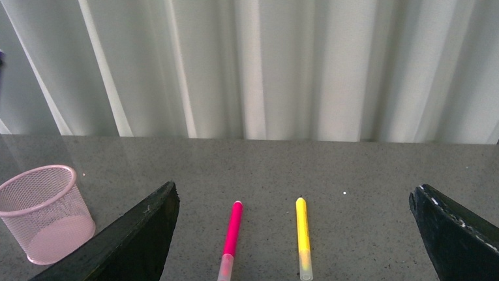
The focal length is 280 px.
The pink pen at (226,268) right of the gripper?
no

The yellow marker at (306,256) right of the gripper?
yes

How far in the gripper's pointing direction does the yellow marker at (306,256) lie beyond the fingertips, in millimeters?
Around 165mm to go.

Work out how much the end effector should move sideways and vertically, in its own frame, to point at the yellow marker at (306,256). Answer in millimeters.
Shift 42mm to the right and 260mm down.

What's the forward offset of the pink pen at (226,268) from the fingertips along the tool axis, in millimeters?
Approximately 147mm.

